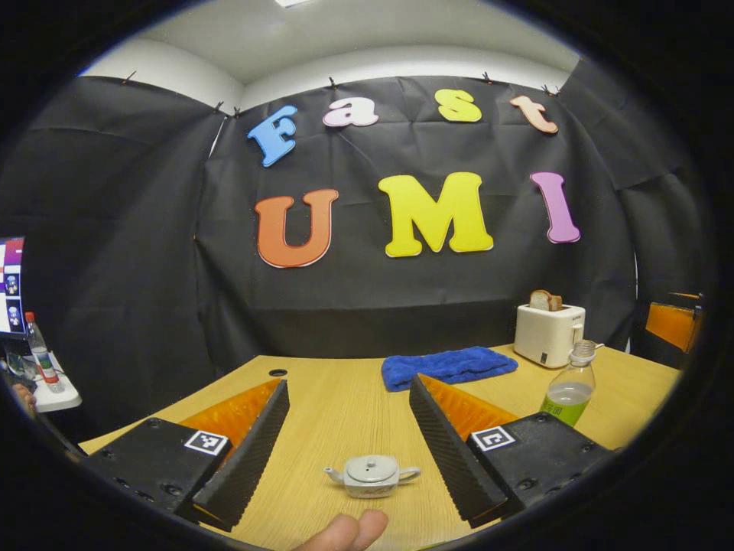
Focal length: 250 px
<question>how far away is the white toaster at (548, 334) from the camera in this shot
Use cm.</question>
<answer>43.1 cm</answer>
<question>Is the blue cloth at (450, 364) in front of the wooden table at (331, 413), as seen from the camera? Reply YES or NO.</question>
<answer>NO</answer>
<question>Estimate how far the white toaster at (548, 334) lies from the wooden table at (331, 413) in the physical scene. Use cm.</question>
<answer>50.2 cm</answer>
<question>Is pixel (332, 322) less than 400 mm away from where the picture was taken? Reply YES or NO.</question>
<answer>NO</answer>
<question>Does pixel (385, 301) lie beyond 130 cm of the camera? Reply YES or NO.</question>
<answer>NO</answer>
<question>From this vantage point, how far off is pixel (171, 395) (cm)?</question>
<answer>52.6 cm</answer>
